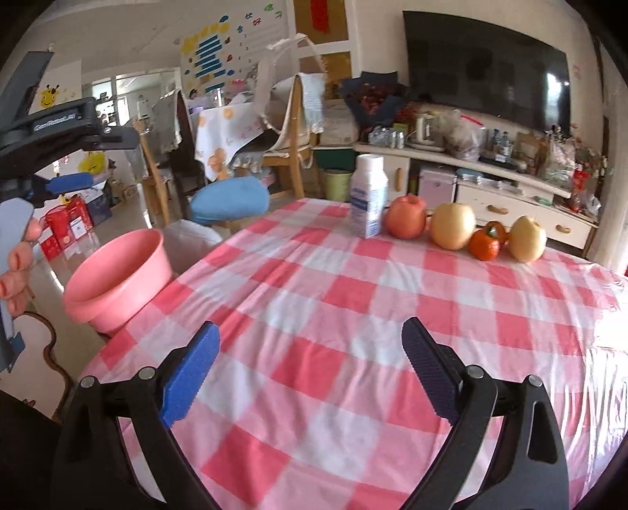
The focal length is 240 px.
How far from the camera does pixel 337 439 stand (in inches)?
5.78

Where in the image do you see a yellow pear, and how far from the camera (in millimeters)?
[453,226], 321 millimeters

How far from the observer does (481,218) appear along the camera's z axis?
1.145m

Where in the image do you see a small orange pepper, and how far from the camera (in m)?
(487, 241), 0.303 m

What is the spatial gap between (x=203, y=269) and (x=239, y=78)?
2.146 m

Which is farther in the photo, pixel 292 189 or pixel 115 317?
pixel 292 189

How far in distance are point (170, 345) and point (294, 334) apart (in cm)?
14.5

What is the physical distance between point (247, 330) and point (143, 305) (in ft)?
0.559

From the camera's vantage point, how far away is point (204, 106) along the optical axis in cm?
113.8

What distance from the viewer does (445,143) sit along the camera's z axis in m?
1.132

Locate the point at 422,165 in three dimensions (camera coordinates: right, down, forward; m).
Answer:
(0.659, -0.535, 1.240)

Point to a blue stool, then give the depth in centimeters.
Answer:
(230, 204), 71.6 centimeters

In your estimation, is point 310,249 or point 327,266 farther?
point 310,249

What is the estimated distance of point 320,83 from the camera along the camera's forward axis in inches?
50.37

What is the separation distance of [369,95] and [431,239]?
1.241 metres

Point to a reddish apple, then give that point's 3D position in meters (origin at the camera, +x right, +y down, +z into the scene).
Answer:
[406,218], at (0.154, -0.060, 0.360)

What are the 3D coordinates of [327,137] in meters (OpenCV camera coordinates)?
(0.115, -0.797, 1.478)

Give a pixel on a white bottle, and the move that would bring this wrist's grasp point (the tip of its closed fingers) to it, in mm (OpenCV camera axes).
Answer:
[369, 196], offset (90, -127, 225)

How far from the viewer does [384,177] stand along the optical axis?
0.353 metres

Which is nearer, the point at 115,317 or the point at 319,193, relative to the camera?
the point at 115,317

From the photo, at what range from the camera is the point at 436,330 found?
0.746ft

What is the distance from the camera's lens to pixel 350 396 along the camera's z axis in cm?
18.0
